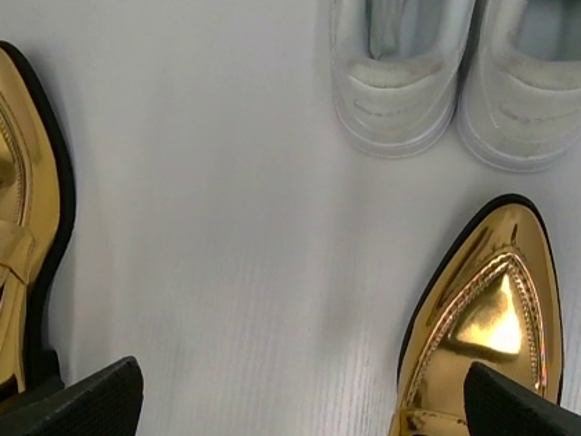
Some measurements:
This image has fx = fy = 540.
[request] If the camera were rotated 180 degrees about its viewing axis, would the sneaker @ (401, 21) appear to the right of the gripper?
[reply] no
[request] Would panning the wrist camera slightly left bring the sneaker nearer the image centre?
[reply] no
